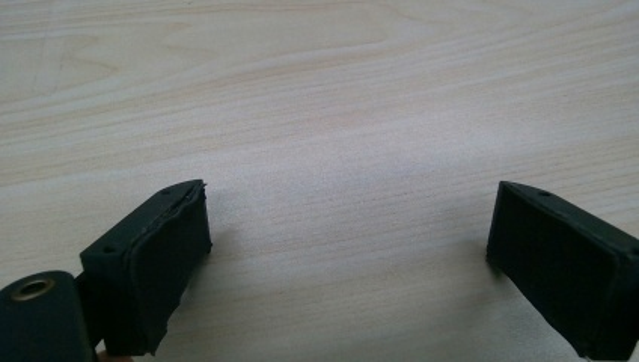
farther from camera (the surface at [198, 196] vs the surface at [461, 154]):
The surface at [461, 154]
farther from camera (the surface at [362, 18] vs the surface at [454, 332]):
The surface at [362, 18]
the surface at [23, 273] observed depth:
0.11 meters
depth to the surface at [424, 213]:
0.11 meters
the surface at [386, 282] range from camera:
0.10 meters
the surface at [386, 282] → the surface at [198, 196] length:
0.06 meters
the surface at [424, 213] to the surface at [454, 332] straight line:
0.04 meters
